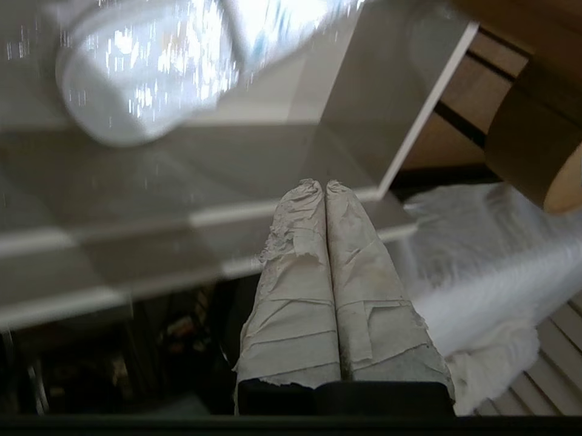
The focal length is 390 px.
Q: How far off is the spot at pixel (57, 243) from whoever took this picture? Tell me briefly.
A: Roughly 0.314 metres.
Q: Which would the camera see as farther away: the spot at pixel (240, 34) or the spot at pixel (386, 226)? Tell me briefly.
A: The spot at pixel (386, 226) is farther.
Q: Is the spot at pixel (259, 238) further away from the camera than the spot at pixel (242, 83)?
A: Nope
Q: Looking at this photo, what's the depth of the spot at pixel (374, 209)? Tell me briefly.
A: Maybe 0.469 metres.
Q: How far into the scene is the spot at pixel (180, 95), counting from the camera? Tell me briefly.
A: It's 0.402 metres away.
